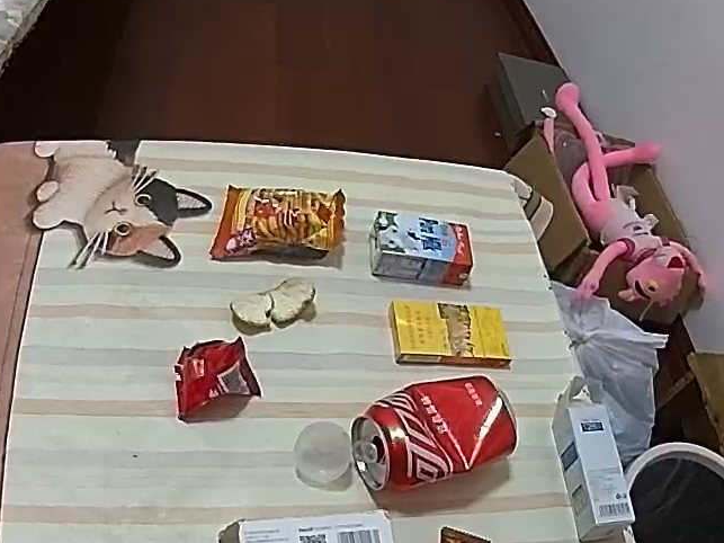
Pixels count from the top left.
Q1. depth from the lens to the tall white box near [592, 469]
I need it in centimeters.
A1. I'd say 52.1 centimeters.

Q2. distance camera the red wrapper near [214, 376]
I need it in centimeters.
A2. The camera is 45.8 centimeters from the red wrapper near [214, 376].

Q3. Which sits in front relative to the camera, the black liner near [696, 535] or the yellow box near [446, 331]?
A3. It looks like the yellow box is nearer.

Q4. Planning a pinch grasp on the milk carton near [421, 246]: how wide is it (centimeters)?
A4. Around 6.3 centimeters across.

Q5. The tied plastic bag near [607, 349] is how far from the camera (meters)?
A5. About 1.062 meters.

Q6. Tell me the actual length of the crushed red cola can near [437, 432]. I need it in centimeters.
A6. About 11.8 centimeters, I think.

